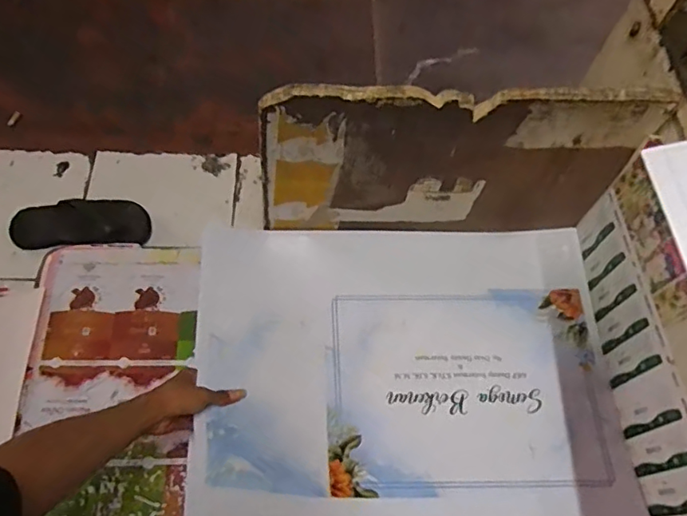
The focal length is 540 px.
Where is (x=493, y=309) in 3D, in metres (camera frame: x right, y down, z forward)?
(0.228, 0.080, 0.844)

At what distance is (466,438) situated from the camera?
2.506 feet

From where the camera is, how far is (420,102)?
65.4cm

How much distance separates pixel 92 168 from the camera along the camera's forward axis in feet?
3.624

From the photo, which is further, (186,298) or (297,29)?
(297,29)

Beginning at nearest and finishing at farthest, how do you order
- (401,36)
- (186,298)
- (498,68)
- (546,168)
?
(546,168) → (186,298) → (401,36) → (498,68)

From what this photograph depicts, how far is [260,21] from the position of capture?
4.711ft

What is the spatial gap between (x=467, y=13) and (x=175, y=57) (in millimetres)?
730

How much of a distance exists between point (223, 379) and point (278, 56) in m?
1.080

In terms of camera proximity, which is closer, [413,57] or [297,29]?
[413,57]

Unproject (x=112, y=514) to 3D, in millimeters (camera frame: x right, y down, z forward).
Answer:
(-324, 359, 721)

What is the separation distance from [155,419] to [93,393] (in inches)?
10.16

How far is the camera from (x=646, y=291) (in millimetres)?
741

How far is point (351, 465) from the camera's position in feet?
2.380

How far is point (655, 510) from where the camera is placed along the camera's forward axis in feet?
2.353

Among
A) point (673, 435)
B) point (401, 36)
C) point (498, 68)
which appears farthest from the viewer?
point (498, 68)

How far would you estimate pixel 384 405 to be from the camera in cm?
76.9

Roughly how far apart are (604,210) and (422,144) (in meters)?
0.322

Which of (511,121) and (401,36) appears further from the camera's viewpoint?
(401,36)

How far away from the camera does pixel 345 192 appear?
0.805 metres

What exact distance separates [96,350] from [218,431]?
0.293m

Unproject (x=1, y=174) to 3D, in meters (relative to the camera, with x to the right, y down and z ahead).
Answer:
(-0.723, -0.176, 1.093)

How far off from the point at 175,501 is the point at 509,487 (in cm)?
45.8
